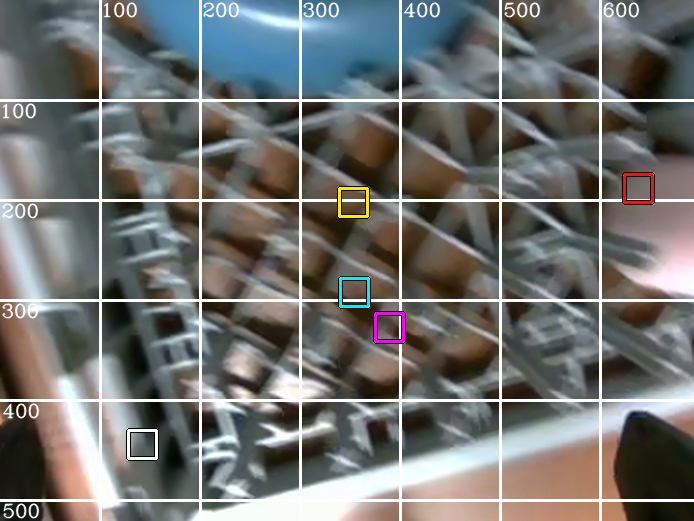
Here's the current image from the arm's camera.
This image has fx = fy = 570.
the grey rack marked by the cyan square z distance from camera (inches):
13.5
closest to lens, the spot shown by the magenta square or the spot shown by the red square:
spot shown by the red square
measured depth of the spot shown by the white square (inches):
11.6
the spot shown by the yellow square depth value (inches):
13.1
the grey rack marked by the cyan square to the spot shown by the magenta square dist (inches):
1.2
